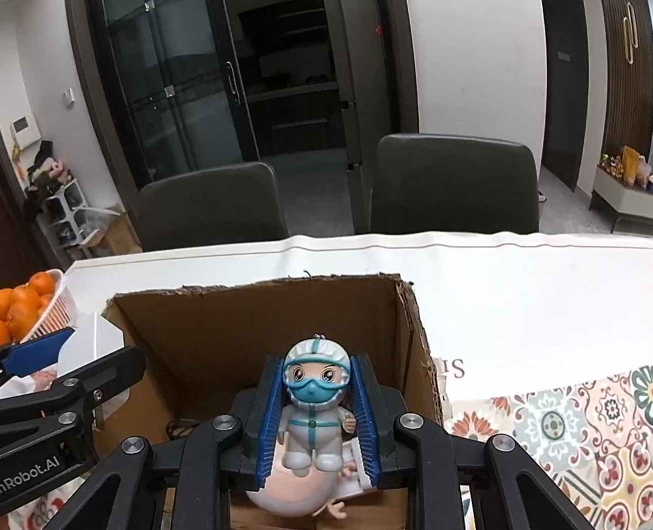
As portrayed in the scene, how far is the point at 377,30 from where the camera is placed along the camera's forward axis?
1.040 meters

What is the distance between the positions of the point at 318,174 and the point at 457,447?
8.791ft

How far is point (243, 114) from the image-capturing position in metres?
1.222

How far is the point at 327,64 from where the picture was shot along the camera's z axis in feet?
8.459

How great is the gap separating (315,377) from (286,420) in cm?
2.7

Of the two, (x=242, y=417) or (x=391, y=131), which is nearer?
(x=242, y=417)

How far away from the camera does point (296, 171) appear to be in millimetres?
2767

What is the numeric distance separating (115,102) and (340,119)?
214.1 centimetres

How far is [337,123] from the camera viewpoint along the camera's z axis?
2846mm

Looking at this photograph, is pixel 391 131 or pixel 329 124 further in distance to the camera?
pixel 329 124

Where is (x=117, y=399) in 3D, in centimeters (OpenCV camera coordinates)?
(-10.3, 6.5, 11.6)

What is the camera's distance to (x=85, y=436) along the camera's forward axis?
0.205 feet

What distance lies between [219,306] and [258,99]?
3.083m

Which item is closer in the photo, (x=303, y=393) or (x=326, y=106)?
(x=303, y=393)

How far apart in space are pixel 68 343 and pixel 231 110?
1340 millimetres

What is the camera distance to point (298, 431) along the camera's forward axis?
0.106 meters

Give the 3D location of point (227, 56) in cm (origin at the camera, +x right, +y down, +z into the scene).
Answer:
(-41.0, -90.6, 105.8)

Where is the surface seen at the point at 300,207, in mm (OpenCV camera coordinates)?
(-180, -414, 2180)

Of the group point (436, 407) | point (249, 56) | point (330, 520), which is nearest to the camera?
point (436, 407)

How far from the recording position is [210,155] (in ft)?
4.547

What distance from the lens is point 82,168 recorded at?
4.278 feet

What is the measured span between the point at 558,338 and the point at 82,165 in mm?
2062

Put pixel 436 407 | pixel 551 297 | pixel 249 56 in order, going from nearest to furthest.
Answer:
pixel 436 407 → pixel 551 297 → pixel 249 56
